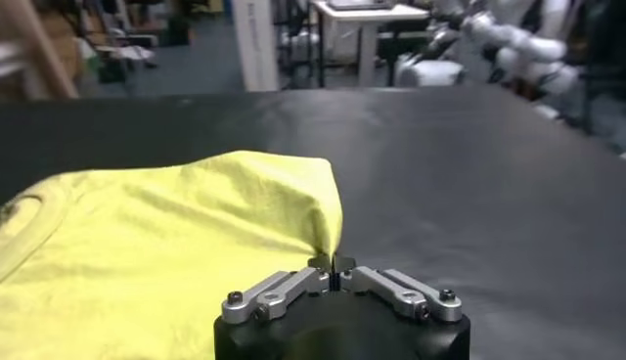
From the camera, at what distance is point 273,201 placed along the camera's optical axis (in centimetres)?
26.6

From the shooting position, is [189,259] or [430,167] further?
[430,167]

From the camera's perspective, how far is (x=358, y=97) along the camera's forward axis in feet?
1.642

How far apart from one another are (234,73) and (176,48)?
1620 mm

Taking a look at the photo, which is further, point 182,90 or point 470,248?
point 182,90

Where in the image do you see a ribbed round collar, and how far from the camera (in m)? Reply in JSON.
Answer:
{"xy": [22, 217], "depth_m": 0.258}

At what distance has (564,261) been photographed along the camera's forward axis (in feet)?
0.764

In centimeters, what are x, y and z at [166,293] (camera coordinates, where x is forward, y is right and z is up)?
(23.7, -10.9, -8.0)

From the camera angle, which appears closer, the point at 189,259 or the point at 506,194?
the point at 189,259

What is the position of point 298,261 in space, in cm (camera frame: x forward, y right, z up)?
(24.7, -1.2, -5.8)

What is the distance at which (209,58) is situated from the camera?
3933mm

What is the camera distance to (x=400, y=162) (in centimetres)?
34.7

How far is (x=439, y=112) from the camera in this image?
17.65 inches

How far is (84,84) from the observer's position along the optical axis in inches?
124.11

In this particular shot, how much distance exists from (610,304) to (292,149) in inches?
11.81

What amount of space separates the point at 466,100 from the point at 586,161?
7.22 inches

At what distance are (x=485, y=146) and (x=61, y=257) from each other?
0.428 m

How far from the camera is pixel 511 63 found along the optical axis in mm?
1558
